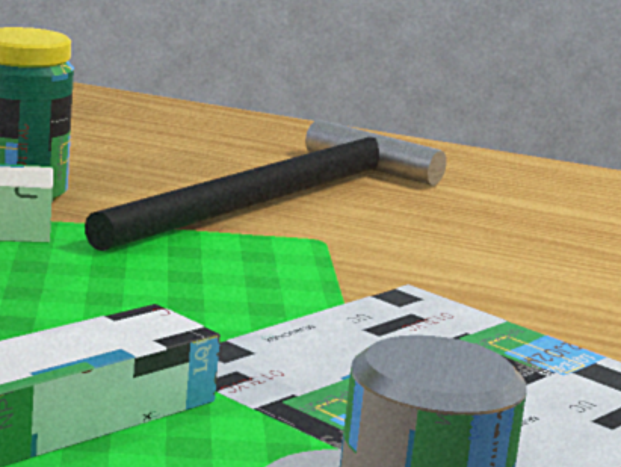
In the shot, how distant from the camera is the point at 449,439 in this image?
45.5cm

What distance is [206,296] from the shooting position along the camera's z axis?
0.892m

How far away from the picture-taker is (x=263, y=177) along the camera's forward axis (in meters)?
1.062

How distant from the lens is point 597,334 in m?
0.905

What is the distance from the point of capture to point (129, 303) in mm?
870

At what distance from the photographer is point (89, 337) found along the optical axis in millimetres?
720

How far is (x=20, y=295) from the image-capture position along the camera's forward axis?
864 millimetres

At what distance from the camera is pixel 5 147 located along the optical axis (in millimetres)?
1011

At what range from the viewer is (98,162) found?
1.150m
